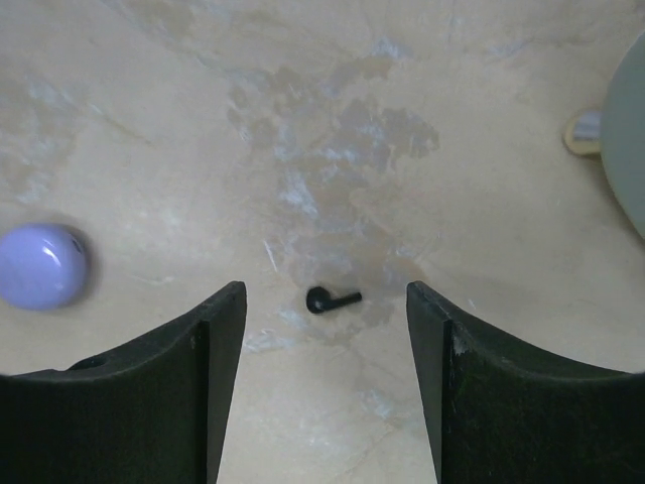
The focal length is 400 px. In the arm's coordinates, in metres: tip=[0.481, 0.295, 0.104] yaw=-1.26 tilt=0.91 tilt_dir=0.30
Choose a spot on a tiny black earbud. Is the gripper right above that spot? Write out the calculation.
Tiny black earbud: pixel (320, 301)
Going straight down, the gripper lands at: (325, 276)
Gap right in the image ≈ -0.004 m
Gap up in the image ≈ -0.015 m
Image right, in the arm's axes = (cos(yaw), sin(yaw)) = (cos(-1.26), sin(-1.26)) = (0.306, -0.952)
Image up, in the arm's axes = (-sin(yaw), cos(yaw)) = (0.952, 0.306)
Move = gap right · image right + gap up · image up = -0.004 · (0.306, -0.952) + (-0.015) · (0.952, 0.306) = (-0.016, -0.001) m
Goal = tip + move = (0.481, 0.295) + (-0.016, -0.001) = (0.465, 0.294) m
Distance to move = √((-0.016)² + (-0.001)²) = 0.016 m
Lined up (within 0.02 m)? 0.016 < 0.02, so yes
